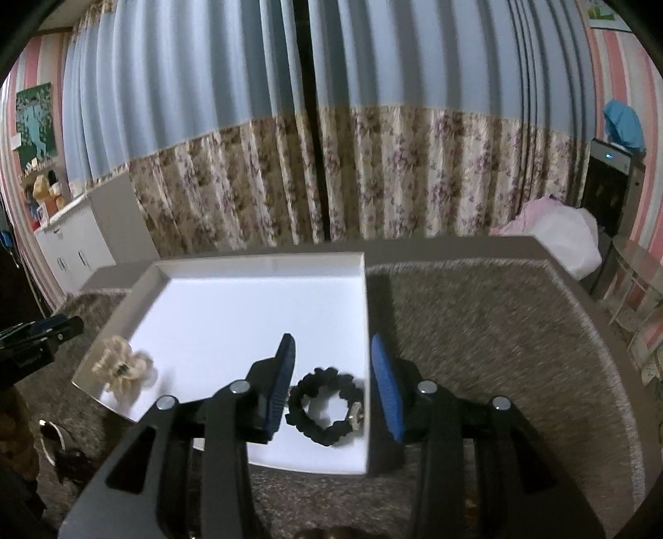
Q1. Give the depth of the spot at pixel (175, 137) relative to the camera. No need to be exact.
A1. 116 centimetres

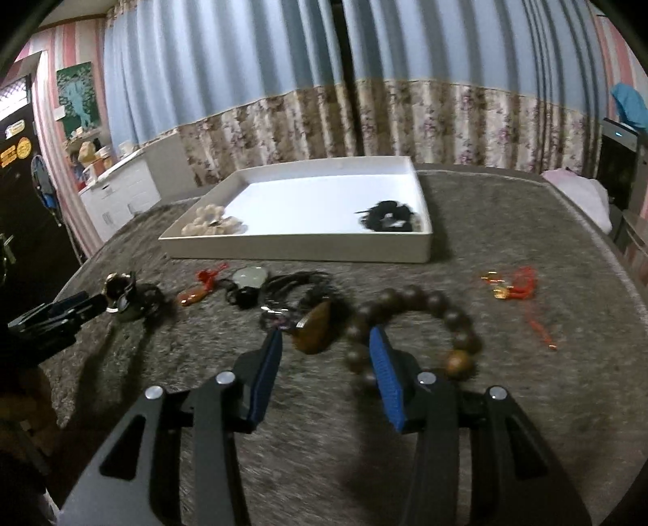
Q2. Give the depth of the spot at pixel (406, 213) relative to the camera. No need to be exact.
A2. 27 centimetres

